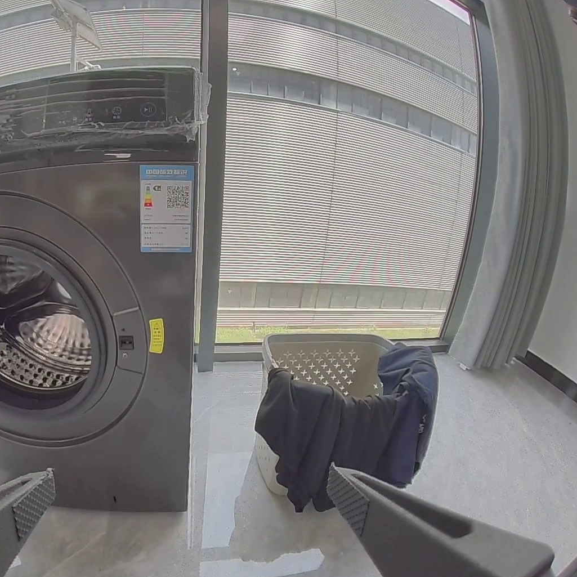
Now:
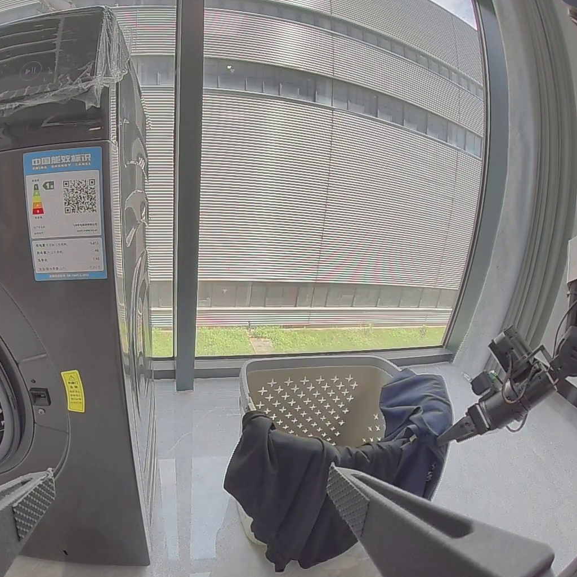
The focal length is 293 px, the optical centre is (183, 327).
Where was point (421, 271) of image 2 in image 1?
[423, 272]
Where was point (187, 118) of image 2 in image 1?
[214, 131]
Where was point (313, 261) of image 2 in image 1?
[317, 263]
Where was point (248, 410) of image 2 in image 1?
[272, 368]
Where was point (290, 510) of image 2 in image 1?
[309, 447]
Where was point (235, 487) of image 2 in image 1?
[263, 429]
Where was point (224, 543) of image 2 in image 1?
[249, 493]
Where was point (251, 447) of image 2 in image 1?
[277, 394]
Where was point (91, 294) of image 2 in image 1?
[180, 262]
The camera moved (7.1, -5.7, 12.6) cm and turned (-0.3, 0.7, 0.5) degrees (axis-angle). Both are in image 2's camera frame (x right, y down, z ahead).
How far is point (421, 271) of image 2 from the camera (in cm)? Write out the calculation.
Same point in image 1: (423, 272)
Lens distortion: too large to triangulate
Depth by eye ≈ 113.3 cm
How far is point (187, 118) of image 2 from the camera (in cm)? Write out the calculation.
Same point in image 1: (214, 131)
Lens distortion: too large to triangulate
Depth by eye ≈ 71.5 cm
